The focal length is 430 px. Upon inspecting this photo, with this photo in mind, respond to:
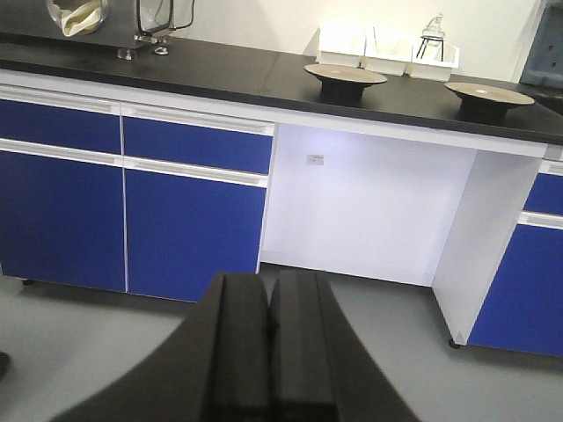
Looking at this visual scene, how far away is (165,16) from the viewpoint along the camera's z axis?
1.509 m

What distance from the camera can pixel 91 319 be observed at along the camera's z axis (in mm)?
1328

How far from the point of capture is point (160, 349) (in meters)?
0.079

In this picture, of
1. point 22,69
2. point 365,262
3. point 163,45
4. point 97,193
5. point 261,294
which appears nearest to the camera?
point 261,294

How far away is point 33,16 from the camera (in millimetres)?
1134

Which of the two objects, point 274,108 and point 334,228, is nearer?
point 274,108

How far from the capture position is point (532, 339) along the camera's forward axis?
50.76 inches

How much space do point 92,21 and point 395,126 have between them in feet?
2.656

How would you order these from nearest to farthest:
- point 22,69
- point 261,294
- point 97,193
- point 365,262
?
point 261,294, point 22,69, point 97,193, point 365,262

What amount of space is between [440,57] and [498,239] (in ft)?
2.265

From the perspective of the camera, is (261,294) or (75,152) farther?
(75,152)

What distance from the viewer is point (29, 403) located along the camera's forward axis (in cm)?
106.3

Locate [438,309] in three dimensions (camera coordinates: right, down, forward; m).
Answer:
(0.605, 0.425, 1.587)

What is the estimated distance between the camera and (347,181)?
4.961ft

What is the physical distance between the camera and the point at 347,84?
43.53 inches

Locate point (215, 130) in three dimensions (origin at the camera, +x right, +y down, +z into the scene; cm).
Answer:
(-14.0, -15.5, 109.8)

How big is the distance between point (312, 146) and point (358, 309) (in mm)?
597

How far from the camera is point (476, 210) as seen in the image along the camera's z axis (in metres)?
1.377

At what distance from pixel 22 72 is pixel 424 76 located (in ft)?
3.951

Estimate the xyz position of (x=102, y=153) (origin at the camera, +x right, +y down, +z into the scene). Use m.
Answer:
(-0.440, -0.100, 1.139)

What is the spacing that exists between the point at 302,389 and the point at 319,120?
3.319ft

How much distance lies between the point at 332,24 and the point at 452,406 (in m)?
1.330
